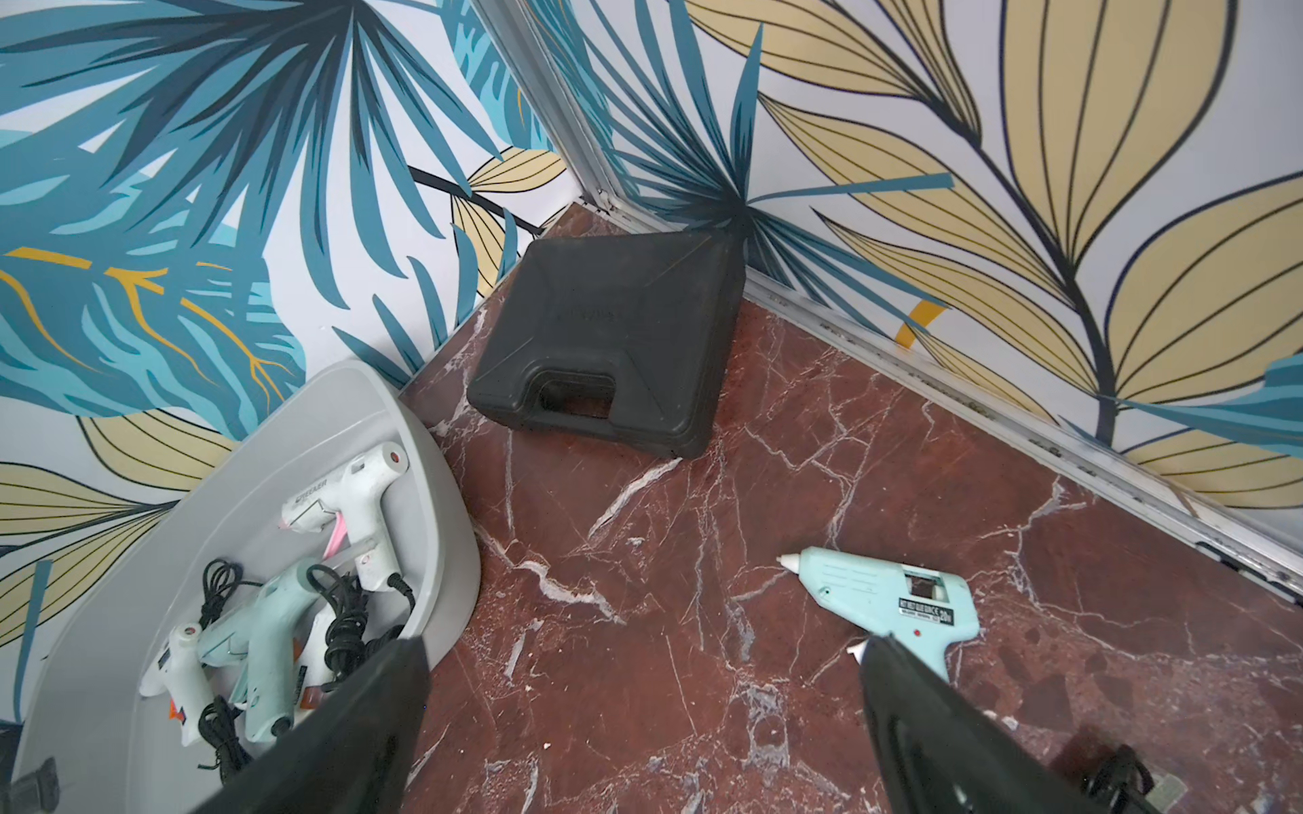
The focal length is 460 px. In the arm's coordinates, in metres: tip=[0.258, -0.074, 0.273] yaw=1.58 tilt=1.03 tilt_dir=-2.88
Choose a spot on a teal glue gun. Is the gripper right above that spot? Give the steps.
Teal glue gun: pixel (911, 603)
Where the gripper would land: (793, 677)
Offset right in the image: about 0.077 m
Offset up in the image: about 0.036 m
Image right, in the arm's axes = (cos(yaw), sin(yaw)) = (cos(1.58), sin(1.58)) = (-0.009, 1.000)
Image up, in the arm's axes = (-sin(yaw), cos(yaw)) = (-1.000, -0.009)
Move = offset right * image right + offset up * image up = 0.077 * (-0.009, 1.000) + 0.036 * (-1.000, -0.009) = (-0.037, 0.077) m
New position = tip + move = (0.258, -0.074) + (-0.037, 0.077) = (0.221, 0.003) m
Distance to move = sqrt((-0.037)^2 + 0.077^2) = 0.085 m
Lined up (within 0.02 m)? 0.085 >= 0.02, so no
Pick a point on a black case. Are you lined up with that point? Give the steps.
Black case: pixel (604, 357)
Where the gripper would land: (793, 677)
Offset right in the image: about -0.113 m
Offset up in the image: about 0.220 m
Image right, in the arm's axes = (cos(yaw), sin(yaw)) = (cos(1.58), sin(1.58)) = (-0.009, 1.000)
Image up, in the arm's axes = (-sin(yaw), cos(yaw)) = (-1.000, -0.009)
Move = offset right * image right + offset up * image up = -0.113 * (-0.009, 1.000) + 0.220 * (-1.000, -0.009) = (-0.219, -0.115) m
New position = tip + move = (0.258, -0.074) + (-0.219, -0.115) = (0.039, -0.189) m
Distance to move = sqrt((-0.219)^2 + (-0.115)^2) = 0.247 m
Lined up (within 0.02 m)? 0.247 >= 0.02, so no
